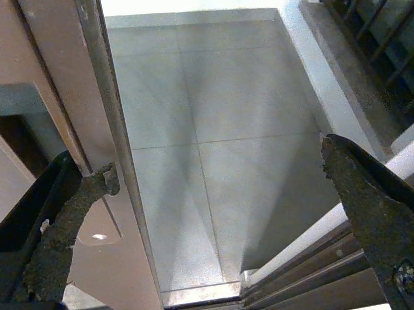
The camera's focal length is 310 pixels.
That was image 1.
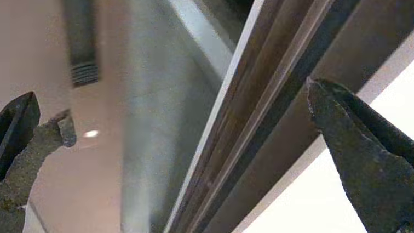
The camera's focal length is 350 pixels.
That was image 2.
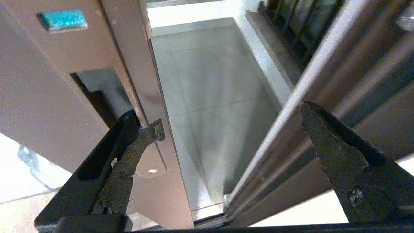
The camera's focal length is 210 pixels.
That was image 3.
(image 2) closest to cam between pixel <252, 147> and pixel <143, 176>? pixel <252, 147>
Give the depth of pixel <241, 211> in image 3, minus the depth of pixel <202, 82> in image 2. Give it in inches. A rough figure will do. -26
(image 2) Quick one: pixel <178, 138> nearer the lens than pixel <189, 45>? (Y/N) Y
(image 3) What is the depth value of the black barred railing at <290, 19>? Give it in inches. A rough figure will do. 45
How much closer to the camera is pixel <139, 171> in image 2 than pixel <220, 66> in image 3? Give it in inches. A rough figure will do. 10
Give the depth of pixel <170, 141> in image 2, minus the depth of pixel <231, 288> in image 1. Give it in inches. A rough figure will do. 9
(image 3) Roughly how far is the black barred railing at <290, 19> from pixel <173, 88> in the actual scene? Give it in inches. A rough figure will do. 32
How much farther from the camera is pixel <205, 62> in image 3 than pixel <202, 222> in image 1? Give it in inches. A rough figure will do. 13
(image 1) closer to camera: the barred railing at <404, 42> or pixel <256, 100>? barred railing at <404, 42>
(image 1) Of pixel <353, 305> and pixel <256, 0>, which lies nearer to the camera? pixel <353, 305>
